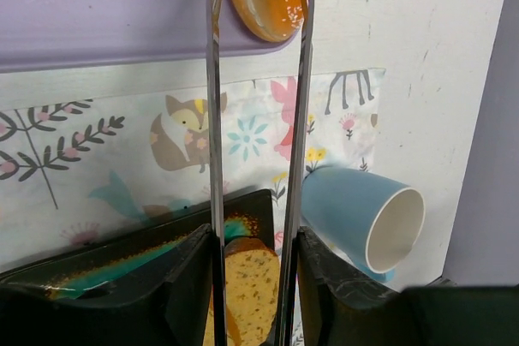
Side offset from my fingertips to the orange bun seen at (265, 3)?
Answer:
0.3 centimeters right
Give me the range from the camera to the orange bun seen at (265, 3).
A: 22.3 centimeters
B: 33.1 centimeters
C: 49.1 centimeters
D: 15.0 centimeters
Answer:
A
